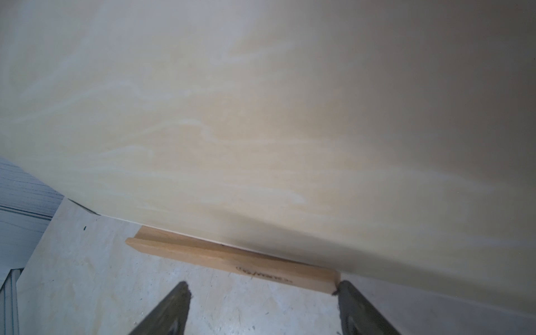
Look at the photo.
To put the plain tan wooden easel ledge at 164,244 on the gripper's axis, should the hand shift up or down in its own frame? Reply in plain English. It's down in the gripper's frame.
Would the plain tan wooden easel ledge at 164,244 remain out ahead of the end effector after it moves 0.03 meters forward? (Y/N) Y
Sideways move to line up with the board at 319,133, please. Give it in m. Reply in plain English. Roughly 0.013 meters right for the board at 319,133.
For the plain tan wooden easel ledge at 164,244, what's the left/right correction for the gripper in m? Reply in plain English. Should be 0.095 meters left.
